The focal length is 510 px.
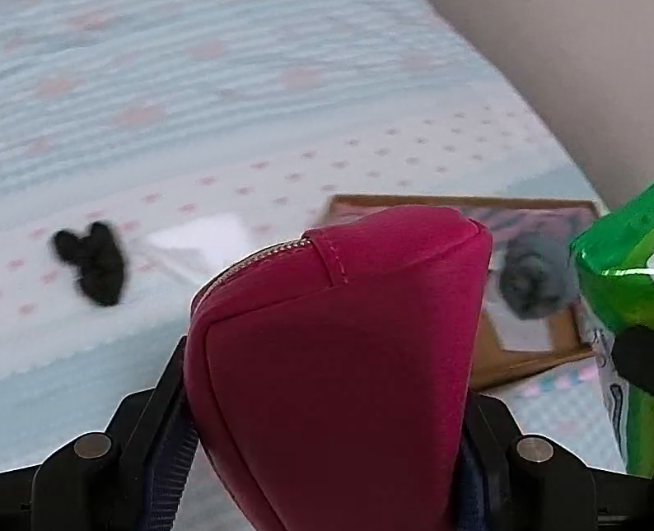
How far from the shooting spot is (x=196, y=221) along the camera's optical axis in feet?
1.78

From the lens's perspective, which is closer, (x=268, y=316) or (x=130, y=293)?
(x=268, y=316)

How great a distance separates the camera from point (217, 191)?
0.57 metres

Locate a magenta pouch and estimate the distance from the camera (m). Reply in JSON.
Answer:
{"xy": [333, 403], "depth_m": 0.088}

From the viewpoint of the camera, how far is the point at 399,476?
0.09m

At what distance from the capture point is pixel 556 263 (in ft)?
1.77

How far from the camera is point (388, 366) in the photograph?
86 millimetres

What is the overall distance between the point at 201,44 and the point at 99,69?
0.15 meters

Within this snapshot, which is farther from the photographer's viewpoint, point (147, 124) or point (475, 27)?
point (475, 27)

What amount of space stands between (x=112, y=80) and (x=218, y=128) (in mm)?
162

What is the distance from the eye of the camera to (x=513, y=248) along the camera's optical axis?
0.55 meters

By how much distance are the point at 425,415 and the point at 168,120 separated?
0.58 meters

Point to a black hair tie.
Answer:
[94, 263]

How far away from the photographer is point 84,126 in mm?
553

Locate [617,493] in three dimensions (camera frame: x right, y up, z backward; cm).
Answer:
(5.0, -4.0, -7.2)

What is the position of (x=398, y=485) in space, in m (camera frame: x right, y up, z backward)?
(0.014, -0.042, -0.091)

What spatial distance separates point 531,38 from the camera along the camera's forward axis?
85.0 cm

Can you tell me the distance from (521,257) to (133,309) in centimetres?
42.2

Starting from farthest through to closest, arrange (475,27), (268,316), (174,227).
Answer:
(475,27) > (174,227) > (268,316)
